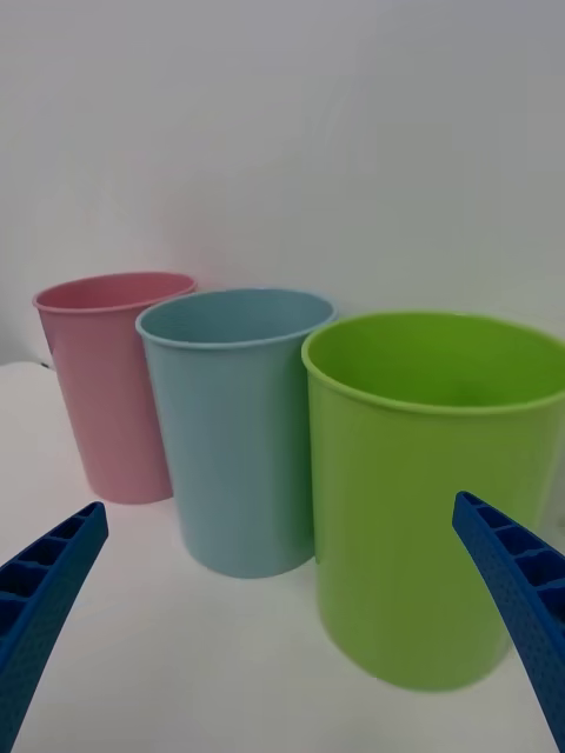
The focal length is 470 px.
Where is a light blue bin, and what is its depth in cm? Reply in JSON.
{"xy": [230, 391], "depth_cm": 33.0}
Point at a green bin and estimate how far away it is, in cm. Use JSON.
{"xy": [393, 425], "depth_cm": 23.2}
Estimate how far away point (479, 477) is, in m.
0.236
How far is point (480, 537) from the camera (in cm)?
12.1
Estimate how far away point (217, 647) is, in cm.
34.9
